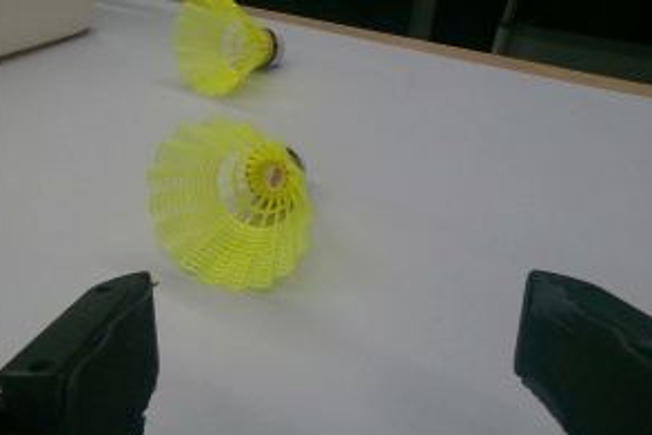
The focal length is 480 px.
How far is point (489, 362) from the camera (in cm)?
16.9
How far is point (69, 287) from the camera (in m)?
0.19
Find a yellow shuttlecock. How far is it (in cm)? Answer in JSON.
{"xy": [231, 205], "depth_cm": 21.7}
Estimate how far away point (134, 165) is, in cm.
25.8
